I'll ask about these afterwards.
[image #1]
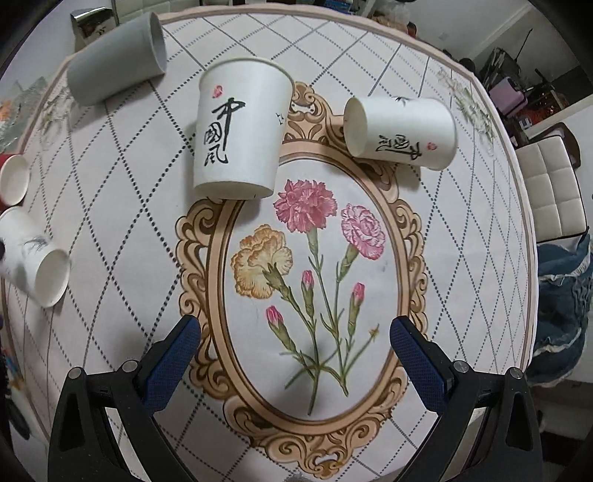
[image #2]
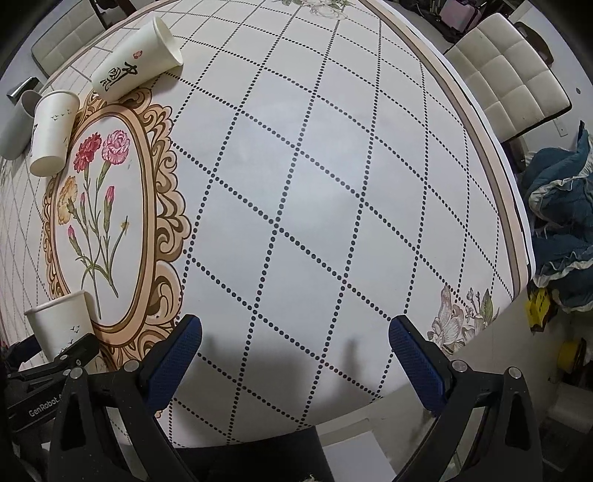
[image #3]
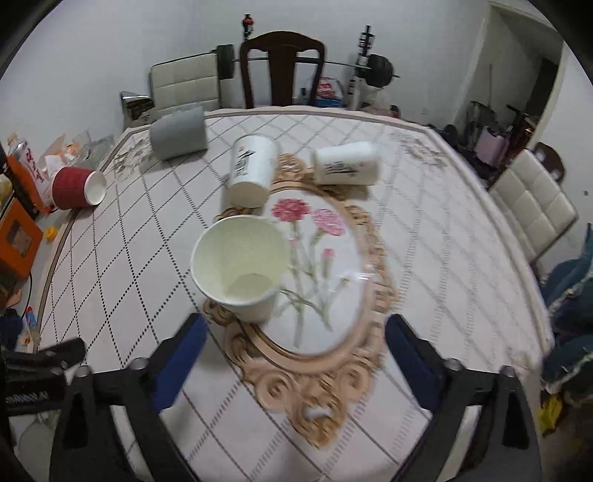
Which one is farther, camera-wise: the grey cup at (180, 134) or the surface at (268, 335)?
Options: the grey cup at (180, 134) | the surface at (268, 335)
the grey cup at (180, 134)
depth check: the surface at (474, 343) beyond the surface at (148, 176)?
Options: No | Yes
No
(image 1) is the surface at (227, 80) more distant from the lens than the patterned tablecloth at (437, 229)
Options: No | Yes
No
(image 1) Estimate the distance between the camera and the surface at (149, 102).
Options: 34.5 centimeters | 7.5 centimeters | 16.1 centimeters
16.1 centimeters
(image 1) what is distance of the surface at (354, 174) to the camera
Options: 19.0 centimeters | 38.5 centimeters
19.0 centimeters
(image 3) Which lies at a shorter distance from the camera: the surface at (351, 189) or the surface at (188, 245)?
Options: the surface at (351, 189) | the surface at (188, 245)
the surface at (188, 245)
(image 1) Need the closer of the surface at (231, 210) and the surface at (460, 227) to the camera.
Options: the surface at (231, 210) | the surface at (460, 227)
the surface at (231, 210)
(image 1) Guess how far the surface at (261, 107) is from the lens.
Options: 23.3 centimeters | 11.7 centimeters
11.7 centimeters
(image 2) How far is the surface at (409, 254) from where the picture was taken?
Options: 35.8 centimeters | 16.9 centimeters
16.9 centimeters
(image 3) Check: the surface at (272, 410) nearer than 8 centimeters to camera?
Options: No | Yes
No
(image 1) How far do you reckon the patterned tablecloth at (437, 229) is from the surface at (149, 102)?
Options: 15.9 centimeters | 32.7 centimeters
32.7 centimeters
